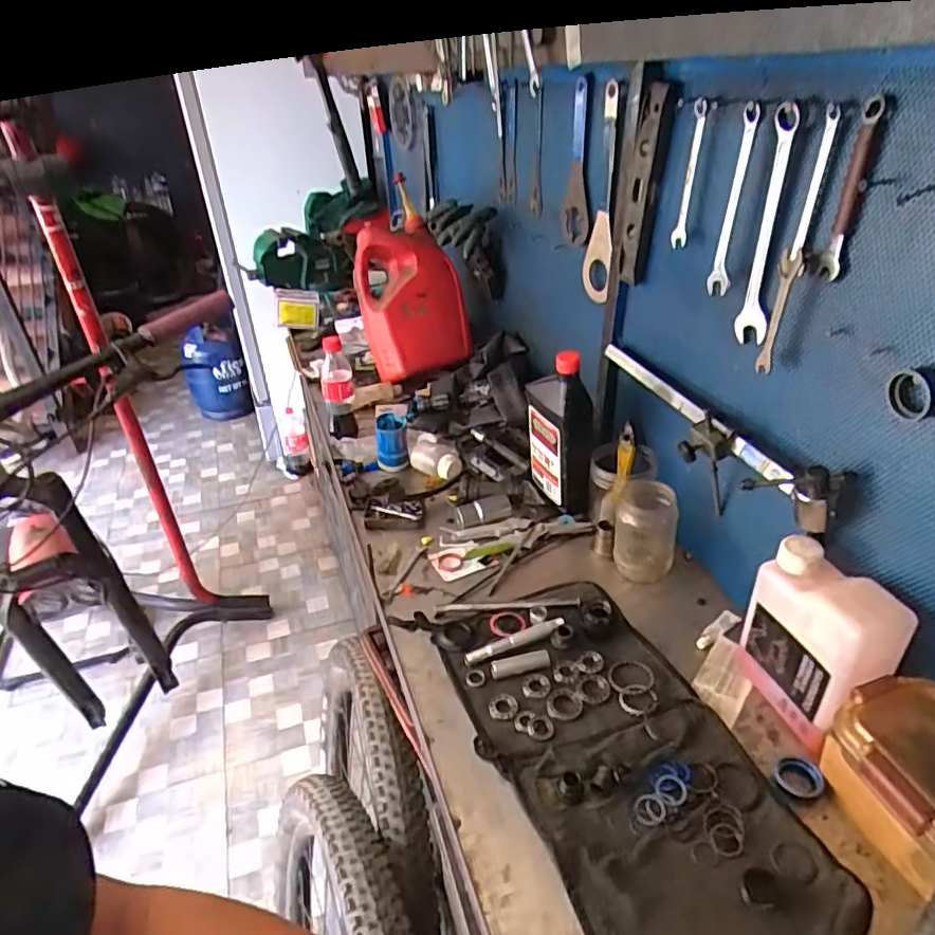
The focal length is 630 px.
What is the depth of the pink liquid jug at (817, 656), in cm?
59.9
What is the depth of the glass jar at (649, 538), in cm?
80.7
